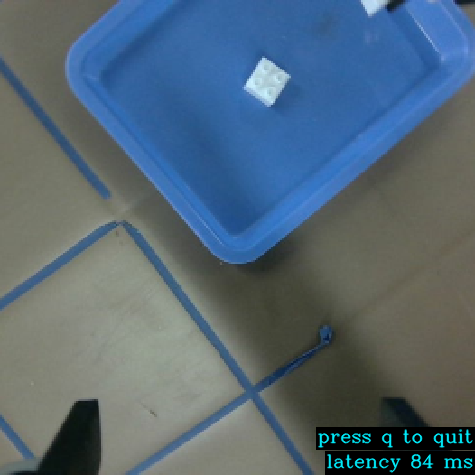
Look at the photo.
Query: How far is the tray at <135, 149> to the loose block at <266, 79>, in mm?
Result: roughly 147 millimeters
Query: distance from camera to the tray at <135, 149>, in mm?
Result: roughly 431 millimeters
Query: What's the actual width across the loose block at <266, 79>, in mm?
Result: roughly 34 millimeters
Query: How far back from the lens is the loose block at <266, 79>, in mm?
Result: roughly 451 millimeters
